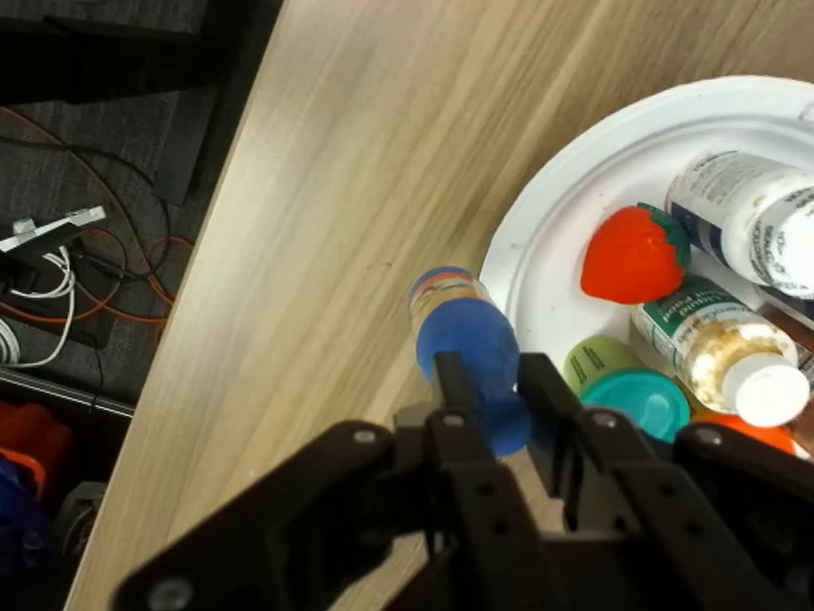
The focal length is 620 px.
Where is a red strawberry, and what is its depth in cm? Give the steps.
Location: (632, 256)
Opposite edges: (626, 303), (649, 205)
Apparent size = √((649 - 626)² + (303 - 205)²) = 101 px
True size ≈ 4.5 cm
Depth = focal length × true size / apparent size = 620 × 4.5 / 101 = 27.6 cm
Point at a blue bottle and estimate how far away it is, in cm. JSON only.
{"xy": [467, 335], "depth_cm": 18.4}
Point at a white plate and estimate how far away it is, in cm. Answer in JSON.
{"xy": [557, 199], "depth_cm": 28.3}
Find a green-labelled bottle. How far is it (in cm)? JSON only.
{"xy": [713, 339], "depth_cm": 24.9}
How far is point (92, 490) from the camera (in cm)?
147.6
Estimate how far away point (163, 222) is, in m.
1.42
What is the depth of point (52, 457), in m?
1.35
